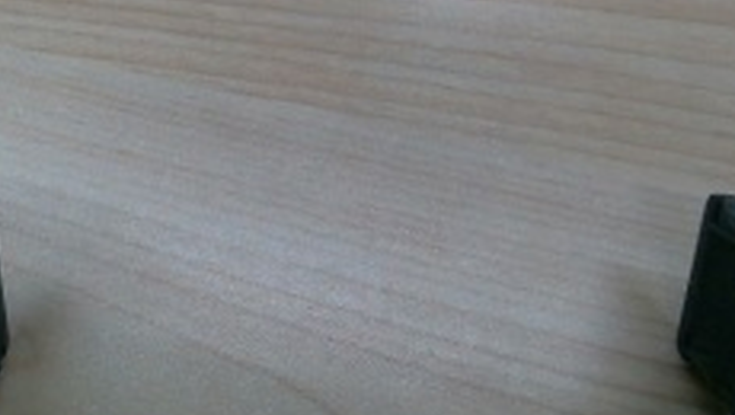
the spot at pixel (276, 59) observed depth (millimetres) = 116
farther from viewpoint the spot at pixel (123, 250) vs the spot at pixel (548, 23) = spot at pixel (548, 23)
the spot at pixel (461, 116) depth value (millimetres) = 115
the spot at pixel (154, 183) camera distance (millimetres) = 104
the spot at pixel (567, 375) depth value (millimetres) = 100
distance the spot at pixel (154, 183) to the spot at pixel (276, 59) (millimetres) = 30
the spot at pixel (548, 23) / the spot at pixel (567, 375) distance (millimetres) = 61
